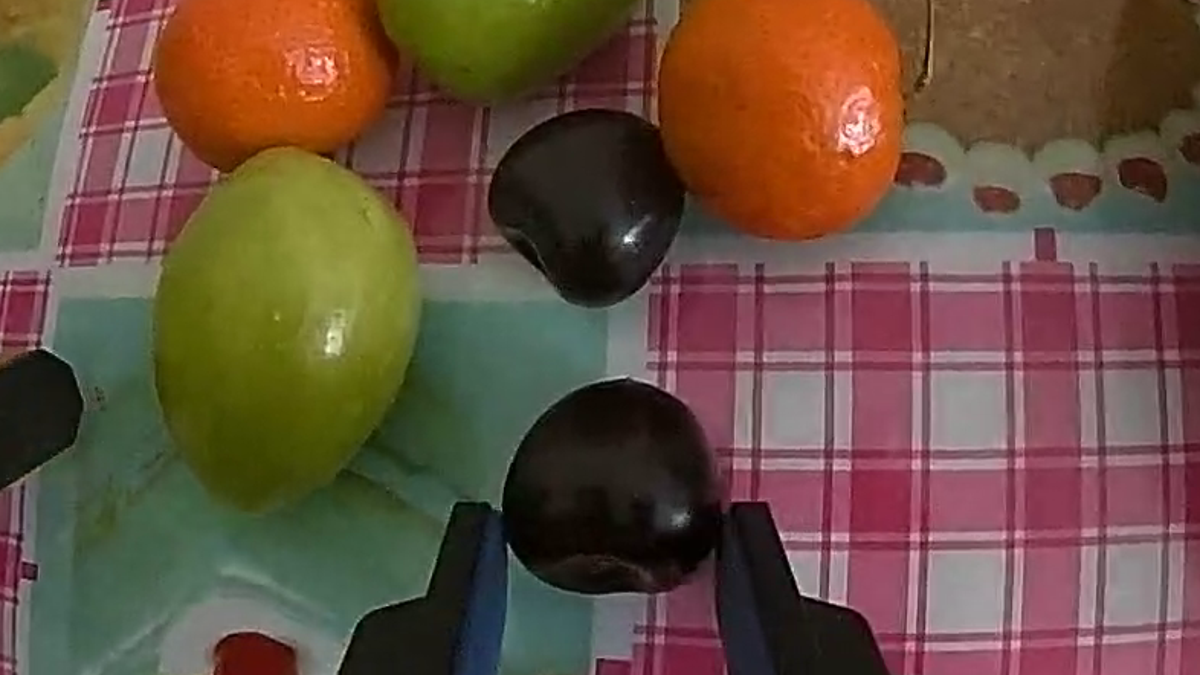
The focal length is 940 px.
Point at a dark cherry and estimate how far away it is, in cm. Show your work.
Location: (608, 492)
Opposite edges: (504, 486), (719, 486)
Apparent size = 719 - 504 = 215 px
Real size ≈ 2.7 cm
Distance from the camera = focal length · real size / apparent size = 940 · 2.7 / 215 = 11.8 cm
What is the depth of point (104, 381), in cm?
15.9
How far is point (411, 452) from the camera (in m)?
0.143
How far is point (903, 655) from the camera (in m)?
0.121
